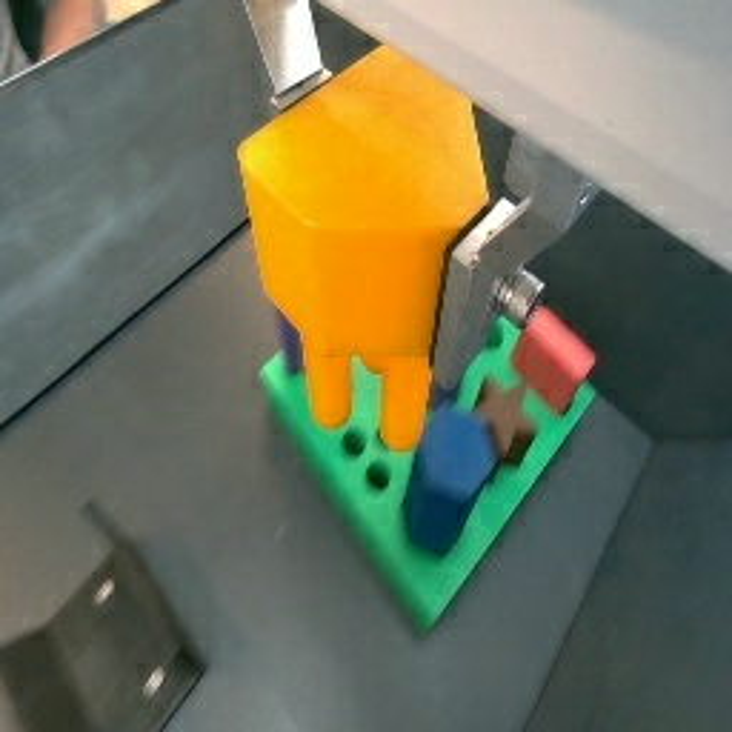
The camera sees the green board located at column 430, row 559 at a depth of 0.357 m.
Of the spot at pixel column 247, row 287 and the spot at pixel column 64, row 544, the one sitting further away is the spot at pixel column 247, row 287.
The distance from the camera to the spot at pixel column 141, row 381 comes out to 0.483 m.
Relative to the camera, the spot at pixel column 218, row 458 sits at a depth of 0.445 m.
